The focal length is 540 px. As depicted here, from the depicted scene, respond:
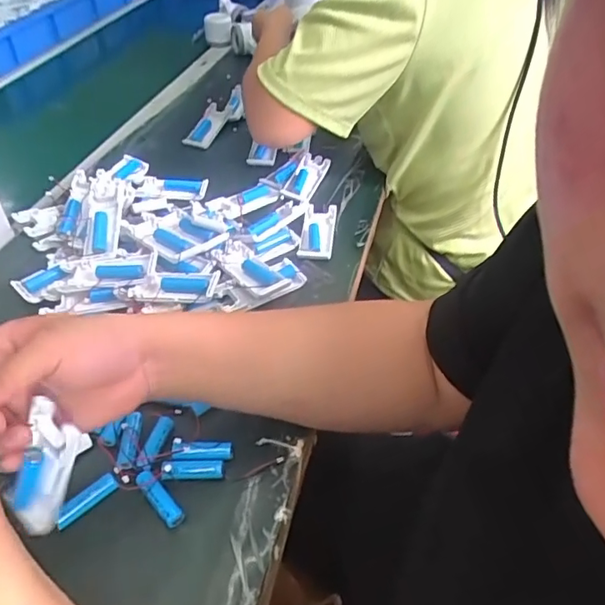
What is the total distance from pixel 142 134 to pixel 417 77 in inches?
16.72

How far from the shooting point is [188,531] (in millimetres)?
409

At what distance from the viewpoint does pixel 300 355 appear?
0.420m

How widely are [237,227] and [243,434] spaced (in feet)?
0.923

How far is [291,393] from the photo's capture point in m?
0.421

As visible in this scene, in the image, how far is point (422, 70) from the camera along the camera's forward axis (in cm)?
60.4

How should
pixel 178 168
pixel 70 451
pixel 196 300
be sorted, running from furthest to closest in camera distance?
1. pixel 178 168
2. pixel 196 300
3. pixel 70 451

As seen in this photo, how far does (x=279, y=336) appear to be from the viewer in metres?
0.419

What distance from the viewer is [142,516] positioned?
1.362ft

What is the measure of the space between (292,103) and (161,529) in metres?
0.449

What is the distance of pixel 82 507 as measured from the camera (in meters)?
0.412

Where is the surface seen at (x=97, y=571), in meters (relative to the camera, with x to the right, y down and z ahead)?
(-0.147, 0.194, 0.388)

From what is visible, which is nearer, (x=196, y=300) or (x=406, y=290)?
(x=196, y=300)

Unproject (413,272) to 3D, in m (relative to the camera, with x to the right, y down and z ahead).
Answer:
(0.168, -0.046, 0.815)

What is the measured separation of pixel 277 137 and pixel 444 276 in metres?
0.328

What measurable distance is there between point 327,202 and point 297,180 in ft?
0.176

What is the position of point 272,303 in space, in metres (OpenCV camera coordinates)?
(-0.032, 0.001, 0.581)

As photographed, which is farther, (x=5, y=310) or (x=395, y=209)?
(x=395, y=209)

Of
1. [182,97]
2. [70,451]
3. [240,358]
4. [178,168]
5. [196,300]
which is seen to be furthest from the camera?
[182,97]

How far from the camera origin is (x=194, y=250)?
1.867ft

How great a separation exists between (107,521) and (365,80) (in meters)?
0.503

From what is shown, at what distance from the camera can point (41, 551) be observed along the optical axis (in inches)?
15.26

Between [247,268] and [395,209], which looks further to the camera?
[395,209]
